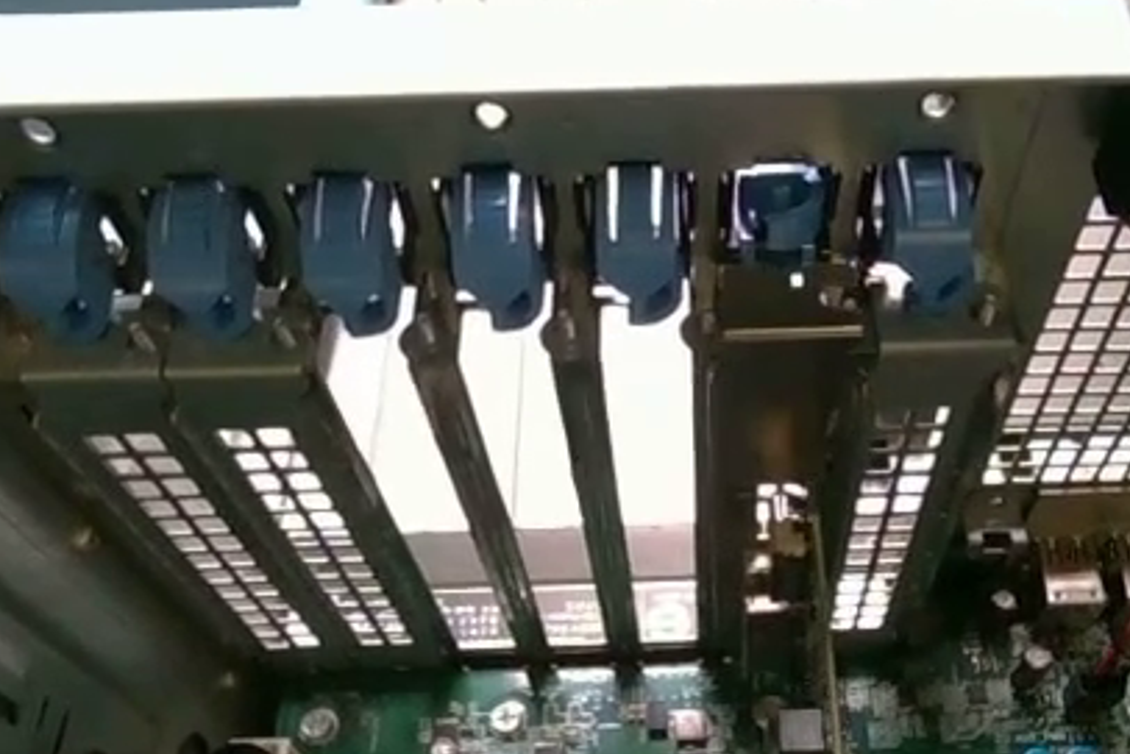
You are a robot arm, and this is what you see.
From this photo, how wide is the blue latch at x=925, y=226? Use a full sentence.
A gripper closing on the blue latch at x=925, y=226 needs an opening of about 1.2 cm.
